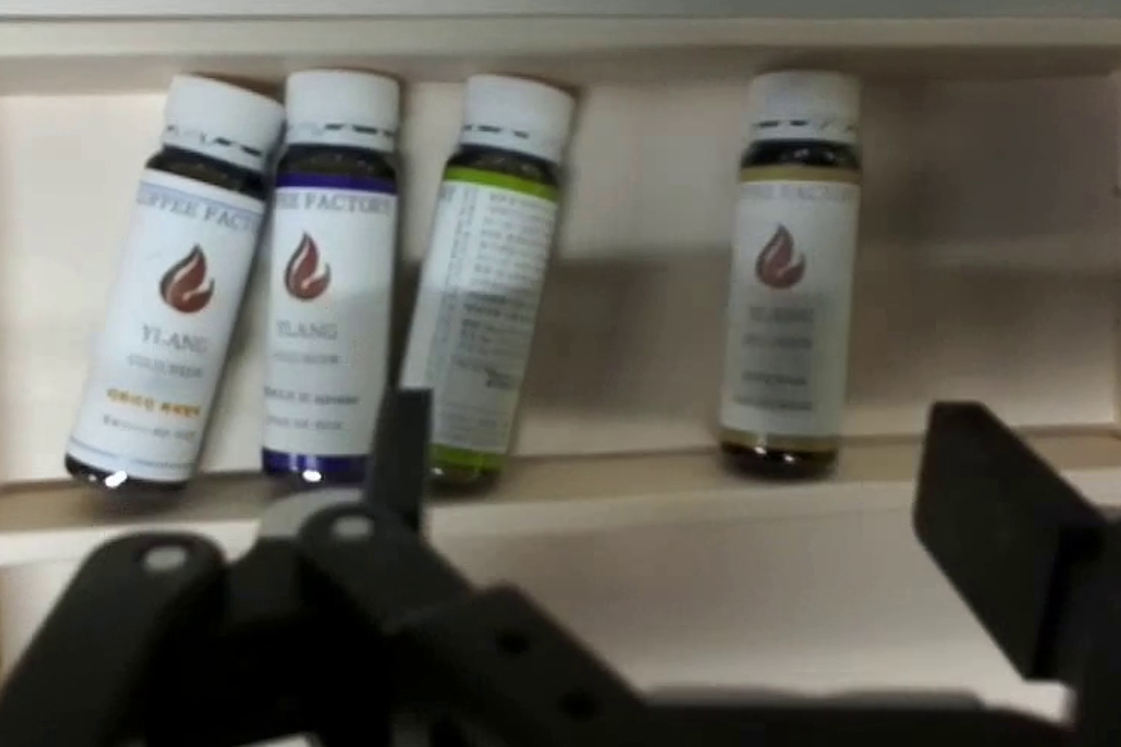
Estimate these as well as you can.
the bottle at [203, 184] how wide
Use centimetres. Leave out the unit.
2.3
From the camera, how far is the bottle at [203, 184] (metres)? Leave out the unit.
0.207
